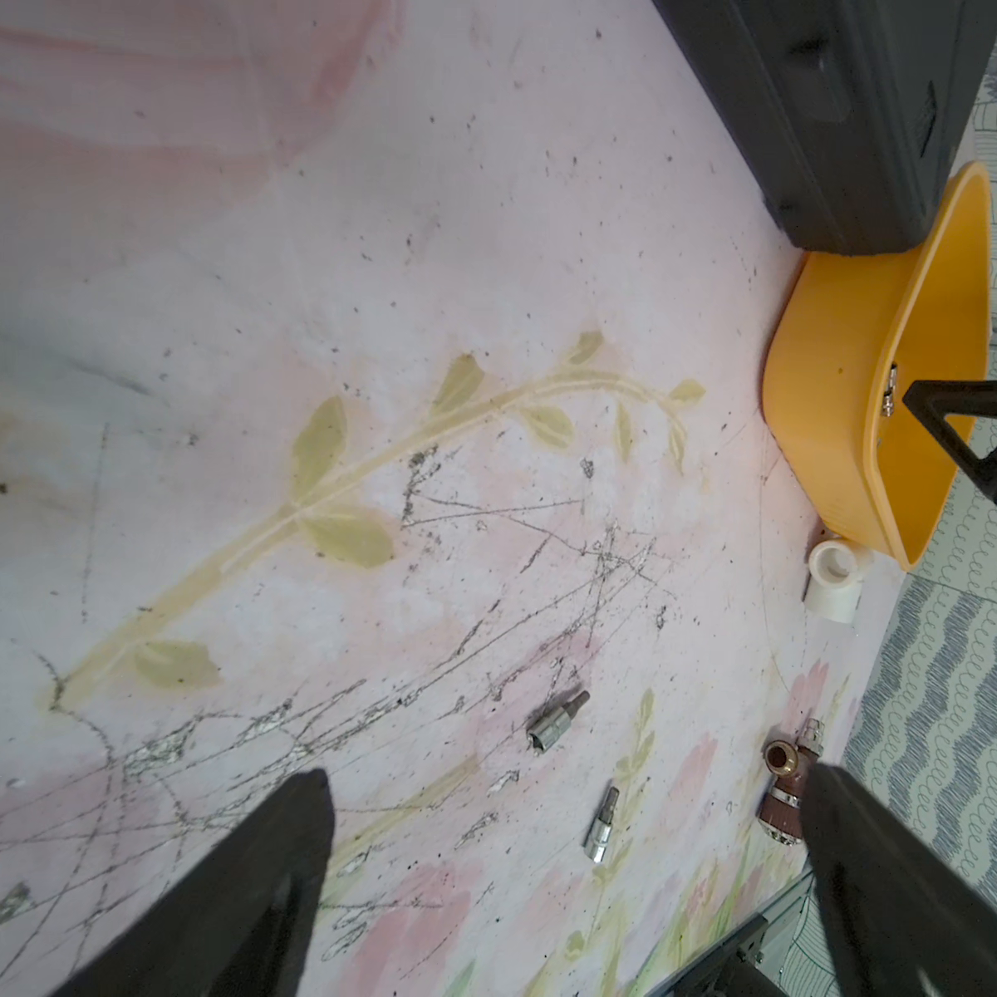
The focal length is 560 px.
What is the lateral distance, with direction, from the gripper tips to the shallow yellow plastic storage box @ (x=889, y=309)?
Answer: 5.8 in to the right
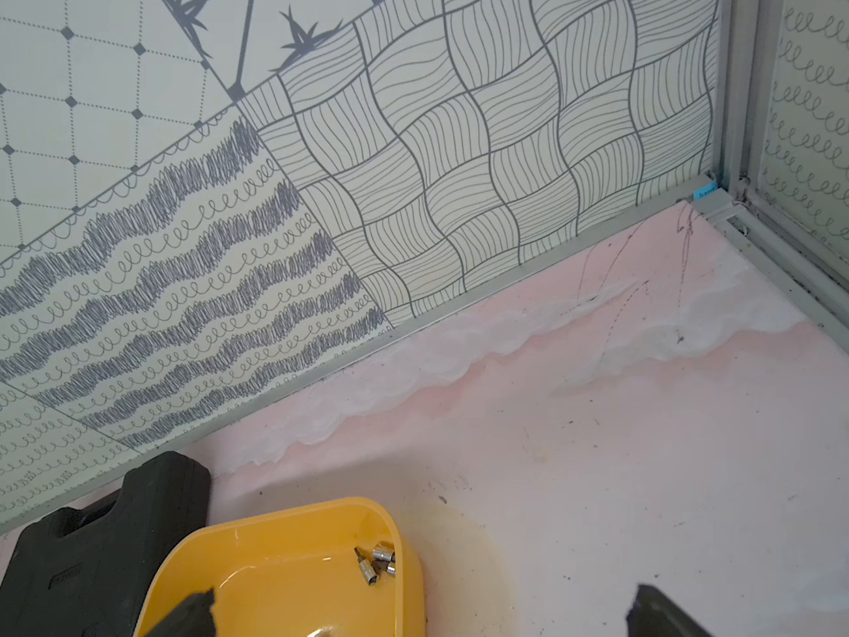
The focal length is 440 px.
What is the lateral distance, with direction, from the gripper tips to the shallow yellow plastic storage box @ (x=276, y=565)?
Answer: 5.2 in to the left
